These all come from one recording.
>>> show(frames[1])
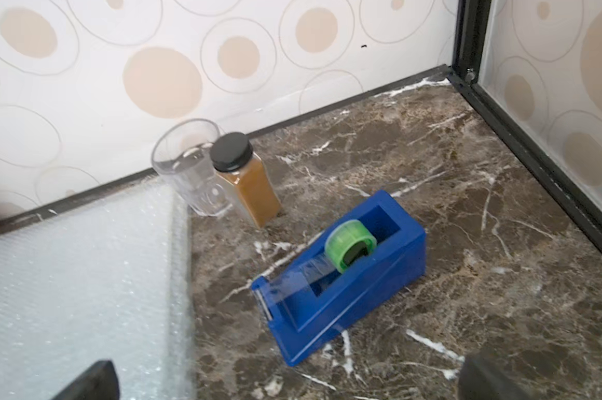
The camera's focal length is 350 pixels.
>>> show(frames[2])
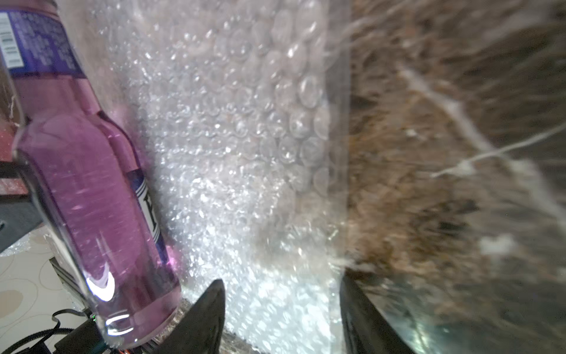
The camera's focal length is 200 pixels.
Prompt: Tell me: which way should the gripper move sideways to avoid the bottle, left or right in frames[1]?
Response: right

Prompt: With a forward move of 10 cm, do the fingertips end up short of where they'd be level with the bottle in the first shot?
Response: yep

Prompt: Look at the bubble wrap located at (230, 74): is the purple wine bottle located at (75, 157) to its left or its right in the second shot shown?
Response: left

